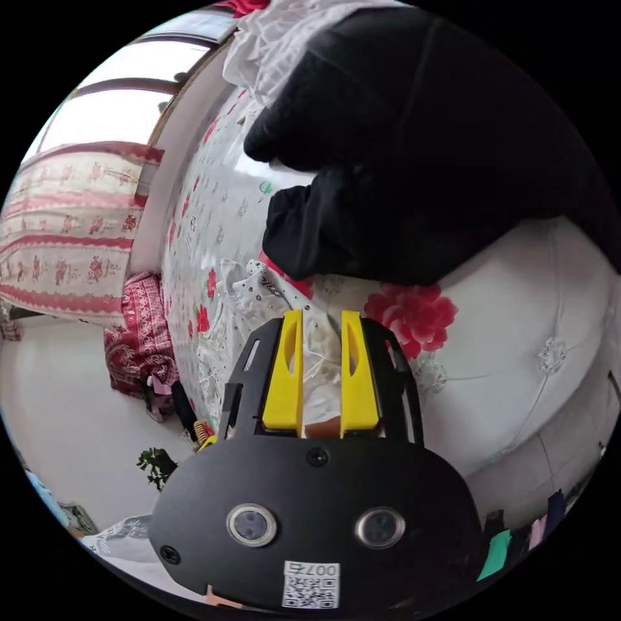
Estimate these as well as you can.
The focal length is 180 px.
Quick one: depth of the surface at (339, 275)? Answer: 176 millimeters
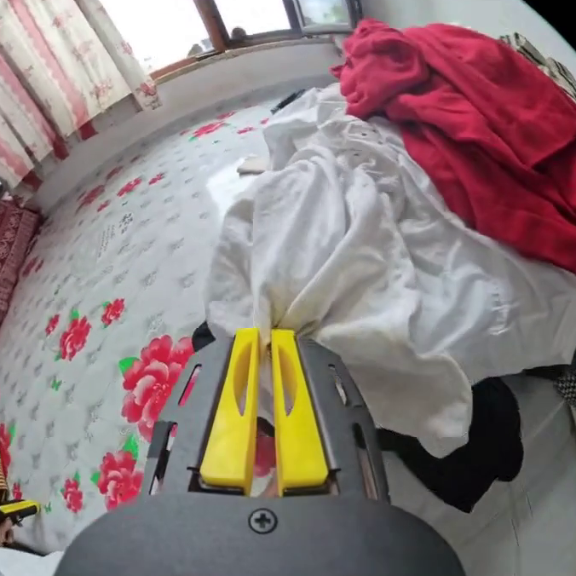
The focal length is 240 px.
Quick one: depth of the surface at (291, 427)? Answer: 66 millimeters
